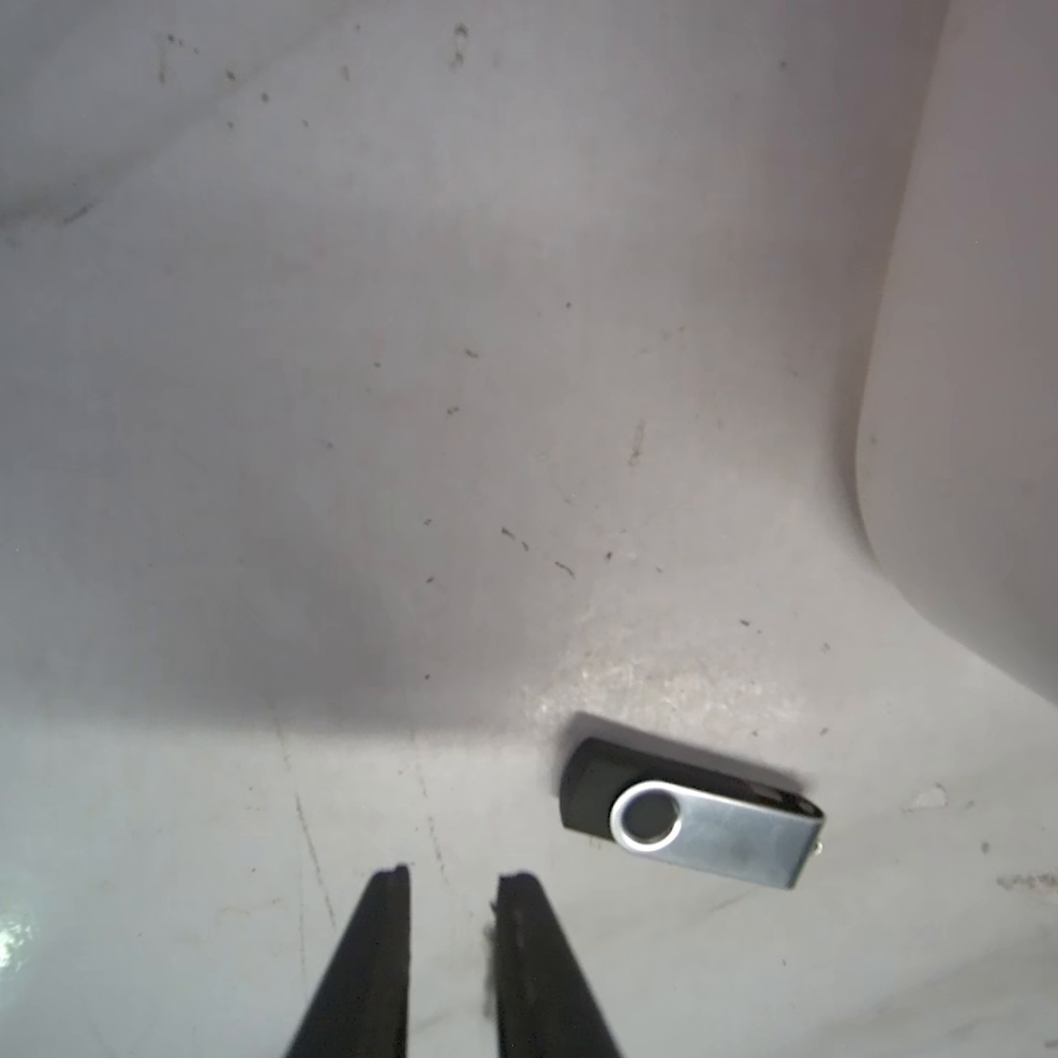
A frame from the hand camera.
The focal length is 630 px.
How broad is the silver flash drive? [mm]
19 mm
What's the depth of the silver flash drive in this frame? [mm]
129 mm
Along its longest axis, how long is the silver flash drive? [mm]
55 mm
